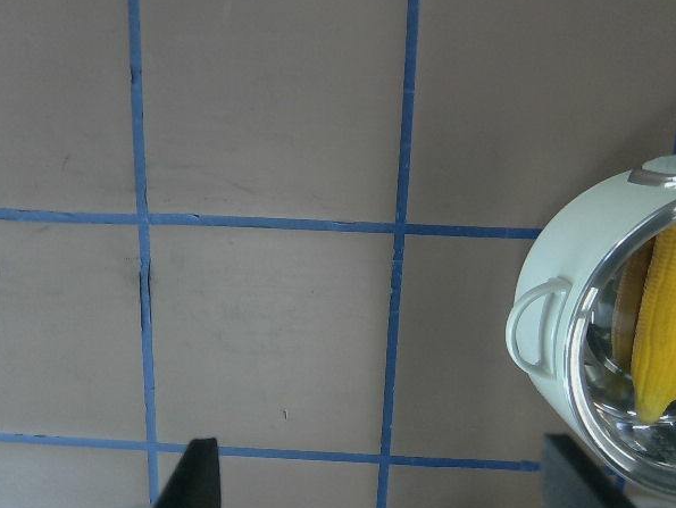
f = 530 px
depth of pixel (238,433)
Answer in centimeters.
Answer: 53.6 cm
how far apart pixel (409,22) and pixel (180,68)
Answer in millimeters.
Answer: 204 mm
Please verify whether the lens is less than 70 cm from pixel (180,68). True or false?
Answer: True
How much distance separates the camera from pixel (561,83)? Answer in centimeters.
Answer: 45.6 cm
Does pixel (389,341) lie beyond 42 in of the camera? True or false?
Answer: False
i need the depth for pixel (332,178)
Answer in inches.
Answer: 18.9 in
